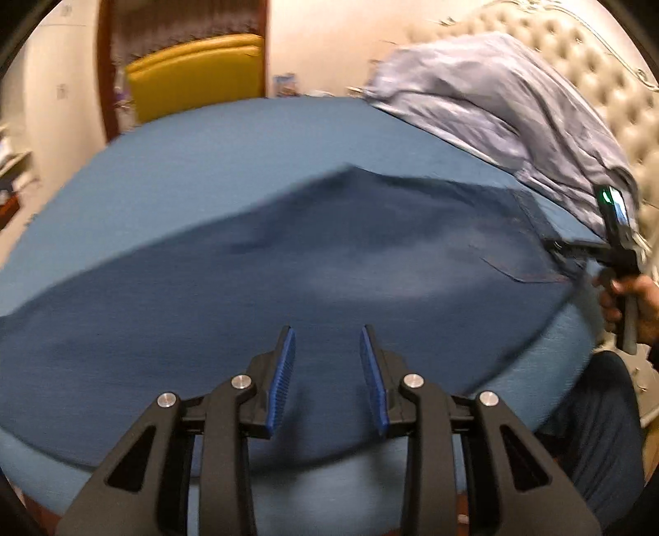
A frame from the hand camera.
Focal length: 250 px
Prompt: Depth estimate for pixel x=167, y=257, please. Answer in millimetres. Reply in plain English.
Response: Pixel x=167, y=257 sits about 242 mm away.

Prompt: Pixel x=136, y=215 from pixel x=391, y=141, distance? Answer in millimetres. Reply in plain English.
Response: Close to 622 mm.

Prompt: What's the camera depth reading for pixel x=300, y=288? Answer in millimetres. Reply in plain English.
Response: Close to 225 mm.

